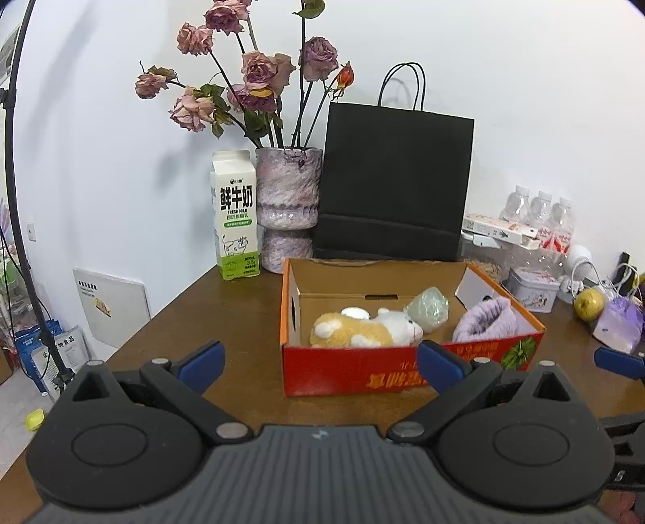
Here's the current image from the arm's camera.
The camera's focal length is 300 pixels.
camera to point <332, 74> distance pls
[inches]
20.4 inches.
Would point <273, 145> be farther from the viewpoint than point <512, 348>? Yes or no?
Yes.
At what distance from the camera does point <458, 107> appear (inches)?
19.7 inches.
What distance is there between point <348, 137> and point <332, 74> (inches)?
7.0 inches.
